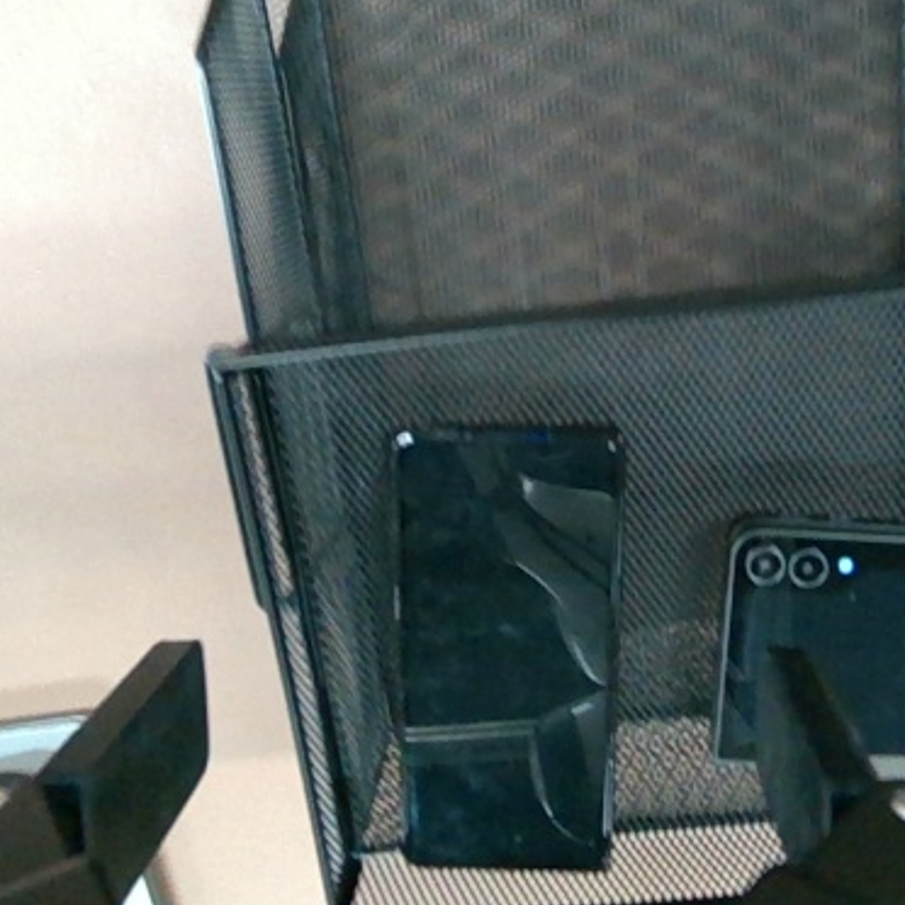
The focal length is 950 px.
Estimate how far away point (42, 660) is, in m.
0.465
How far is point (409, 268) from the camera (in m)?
0.410
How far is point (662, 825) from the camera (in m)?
0.331
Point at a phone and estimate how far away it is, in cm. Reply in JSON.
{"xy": [512, 512], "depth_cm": 29.4}
